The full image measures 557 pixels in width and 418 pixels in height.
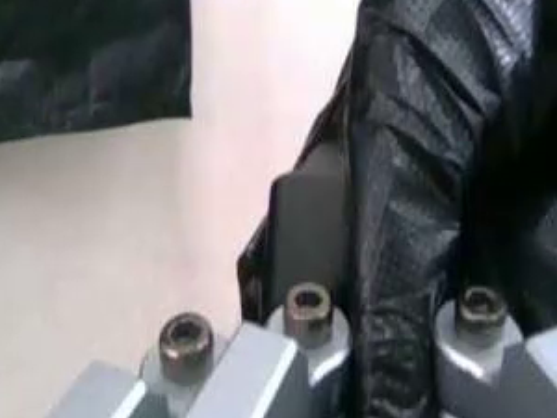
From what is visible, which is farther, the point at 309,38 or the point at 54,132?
the point at 309,38

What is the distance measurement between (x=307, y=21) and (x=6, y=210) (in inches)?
9.98

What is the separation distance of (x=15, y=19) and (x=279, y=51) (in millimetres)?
209

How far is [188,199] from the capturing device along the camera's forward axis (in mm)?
480

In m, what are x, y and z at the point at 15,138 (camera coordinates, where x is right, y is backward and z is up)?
(-0.159, -0.372, 0.033)

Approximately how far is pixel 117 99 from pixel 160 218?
106mm

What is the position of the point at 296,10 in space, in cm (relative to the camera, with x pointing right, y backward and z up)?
(1.5, -49.2, 12.3)

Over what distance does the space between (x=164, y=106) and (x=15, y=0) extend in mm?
97

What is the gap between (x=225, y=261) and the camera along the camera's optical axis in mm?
516

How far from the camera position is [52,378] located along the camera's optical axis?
454 mm

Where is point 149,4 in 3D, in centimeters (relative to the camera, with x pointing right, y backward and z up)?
(-7.9, -36.9, 9.4)

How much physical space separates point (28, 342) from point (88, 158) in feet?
0.347

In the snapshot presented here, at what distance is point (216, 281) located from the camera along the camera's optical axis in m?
0.516

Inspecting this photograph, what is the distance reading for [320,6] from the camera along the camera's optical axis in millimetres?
505

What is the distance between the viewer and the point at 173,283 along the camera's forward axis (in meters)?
0.492

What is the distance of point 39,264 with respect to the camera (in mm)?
425

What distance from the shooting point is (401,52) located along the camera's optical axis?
11.1 centimetres

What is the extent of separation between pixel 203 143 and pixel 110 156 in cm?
7.4

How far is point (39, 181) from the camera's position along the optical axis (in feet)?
1.343
